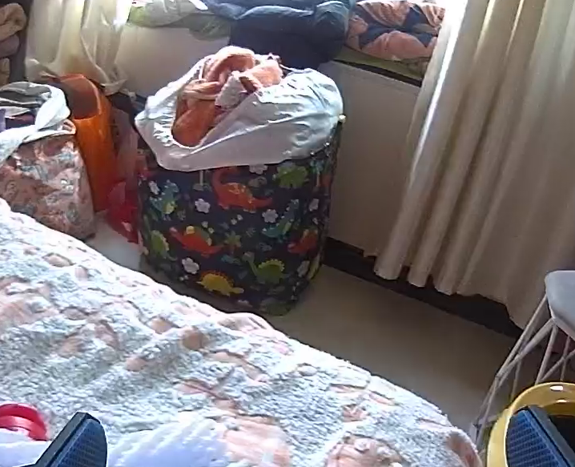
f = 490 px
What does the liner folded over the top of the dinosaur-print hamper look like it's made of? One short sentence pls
It looks like thin white plastic.
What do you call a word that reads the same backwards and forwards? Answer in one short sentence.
It's called a palindrome.
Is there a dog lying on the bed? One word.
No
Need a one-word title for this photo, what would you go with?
Bedroom
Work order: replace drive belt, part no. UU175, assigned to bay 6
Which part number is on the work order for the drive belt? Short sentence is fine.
The drive belt's part number is UU175.
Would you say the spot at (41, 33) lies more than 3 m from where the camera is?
no
